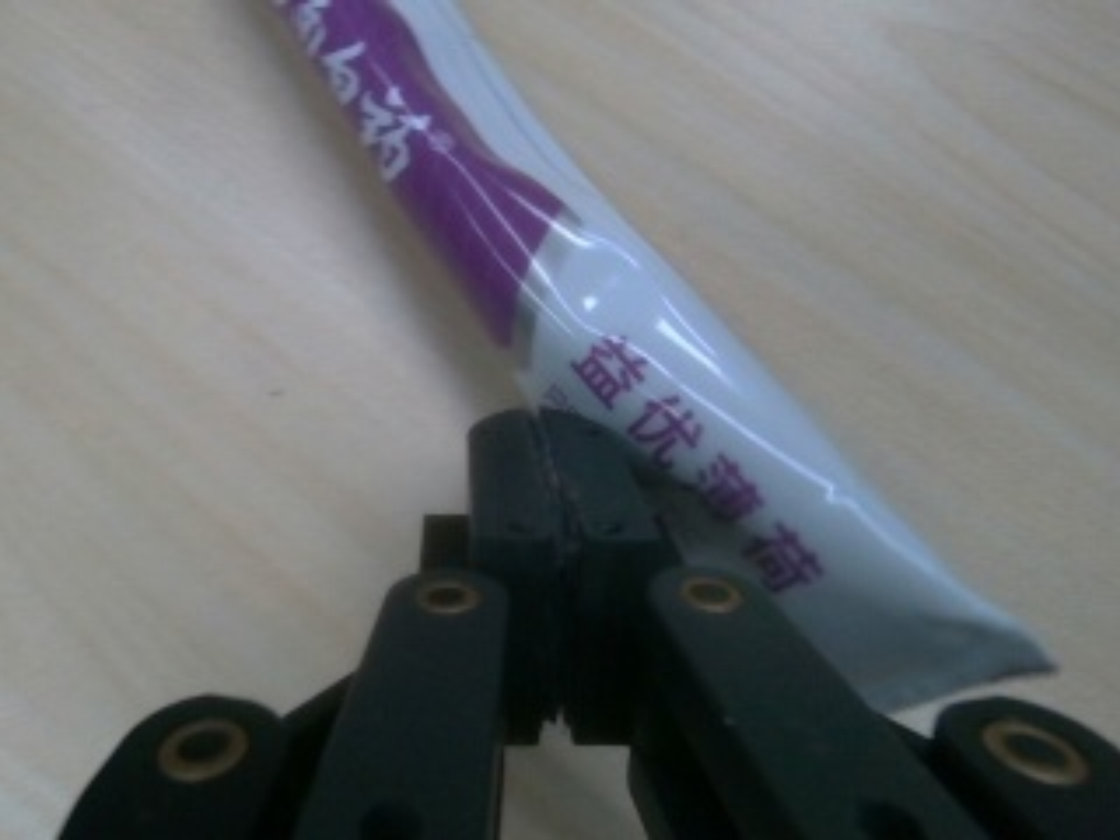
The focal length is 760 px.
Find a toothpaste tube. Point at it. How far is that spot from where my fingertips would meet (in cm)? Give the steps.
Where the fingertips would meet: at (520, 464), depth ≈ 11.2 cm
Toothpaste tube: at (628, 355), depth ≈ 8.7 cm
Forward = object depth - fingertip depth = 8.7 - 11.2 = -2.5 cm
Right of the fingertips ≈ 1.0 cm
Down from the fingertips ≈ -1.4 cm
Distance = sqrt(forward^2 + right^2 + down^2) = sqrt((-2.5)^2 + 1.0^2 + (-1.4)^2) = 3.0 cm
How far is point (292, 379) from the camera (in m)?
0.13
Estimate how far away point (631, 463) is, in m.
0.09
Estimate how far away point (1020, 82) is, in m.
0.14
